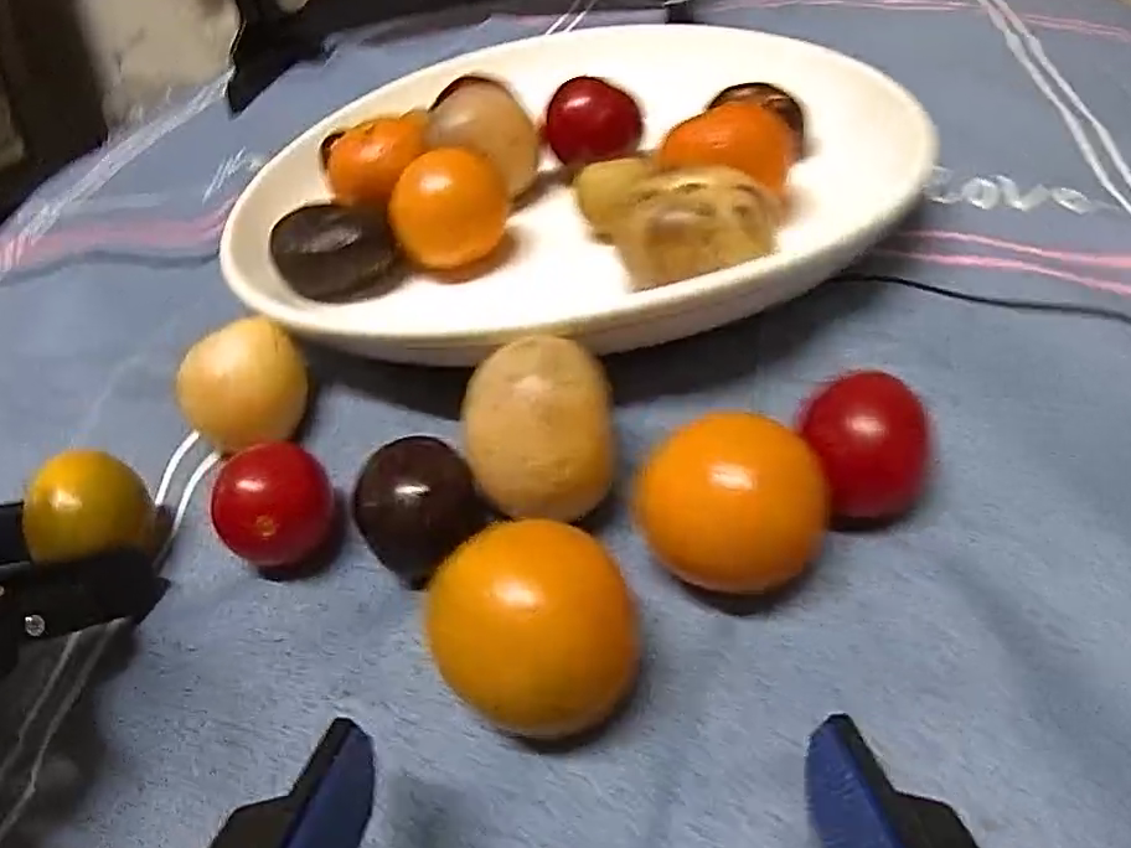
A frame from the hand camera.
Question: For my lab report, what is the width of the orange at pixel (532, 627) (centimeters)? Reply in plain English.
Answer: Around 3.5 centimeters across.

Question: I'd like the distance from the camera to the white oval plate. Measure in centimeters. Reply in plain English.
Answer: 23.5 centimeters or so.

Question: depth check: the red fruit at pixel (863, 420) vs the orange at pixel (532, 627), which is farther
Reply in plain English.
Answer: The farther one is the red fruit.

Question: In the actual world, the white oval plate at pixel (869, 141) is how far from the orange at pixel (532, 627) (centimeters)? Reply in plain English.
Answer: Approximately 22.2 centimeters.

